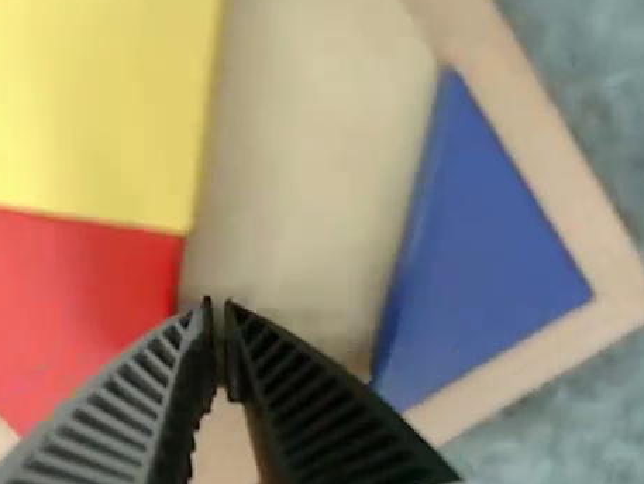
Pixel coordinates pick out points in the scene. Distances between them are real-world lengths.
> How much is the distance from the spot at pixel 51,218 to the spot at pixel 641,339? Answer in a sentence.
The 3D distance between the spot at pixel 51,218 and the spot at pixel 641,339 comes to 3.6in.
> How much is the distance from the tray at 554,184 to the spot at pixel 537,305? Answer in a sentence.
The 3D distance between the tray at 554,184 and the spot at pixel 537,305 comes to 0.8in.
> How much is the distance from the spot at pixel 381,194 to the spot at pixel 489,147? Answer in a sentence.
The 3D distance between the spot at pixel 381,194 and the spot at pixel 489,147 comes to 0.6in.
